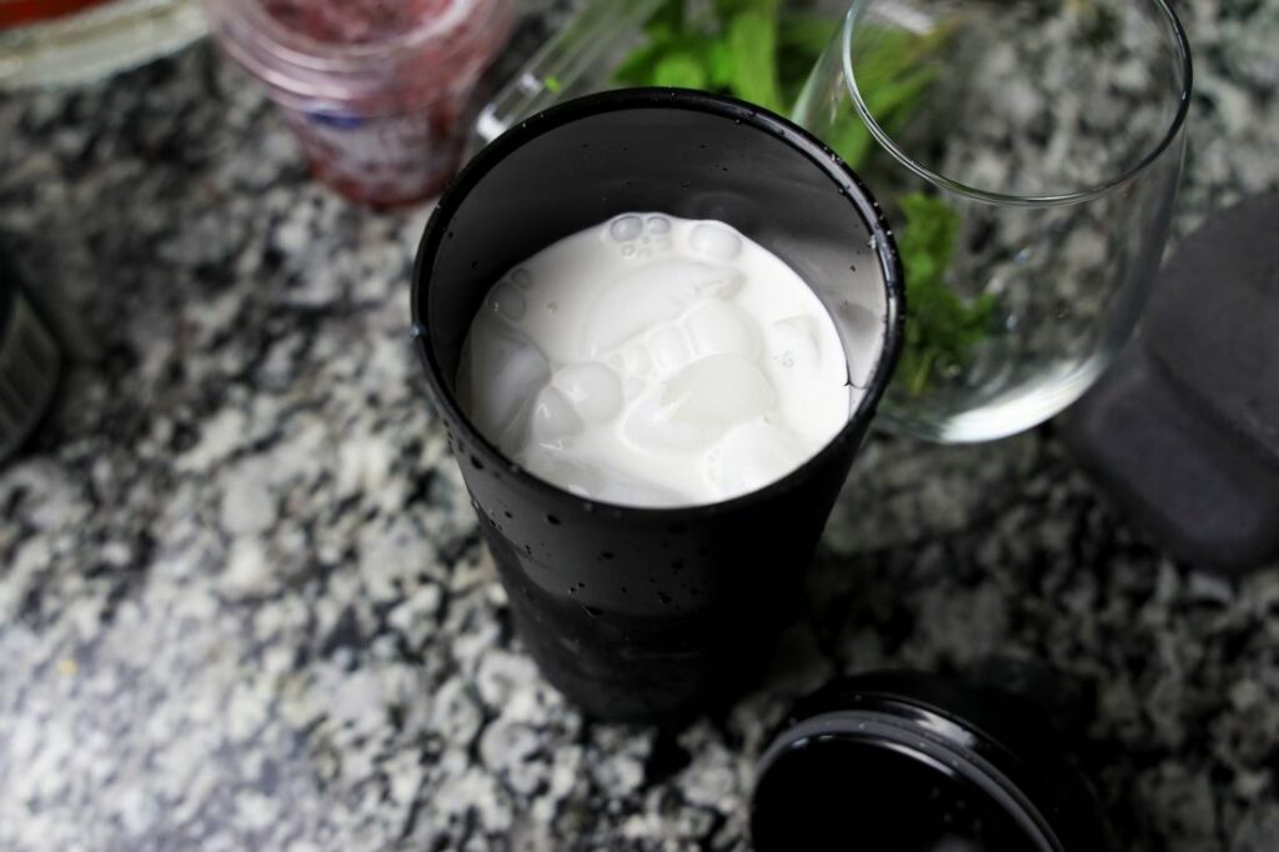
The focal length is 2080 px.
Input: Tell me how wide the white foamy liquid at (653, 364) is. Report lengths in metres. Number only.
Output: 0.08
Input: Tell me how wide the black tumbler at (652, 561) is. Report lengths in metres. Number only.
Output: 0.09
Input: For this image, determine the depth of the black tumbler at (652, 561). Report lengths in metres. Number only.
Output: 0.39
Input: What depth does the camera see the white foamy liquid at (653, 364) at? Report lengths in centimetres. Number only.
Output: 43
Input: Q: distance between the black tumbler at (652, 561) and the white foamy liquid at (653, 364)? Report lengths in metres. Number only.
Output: 0.05
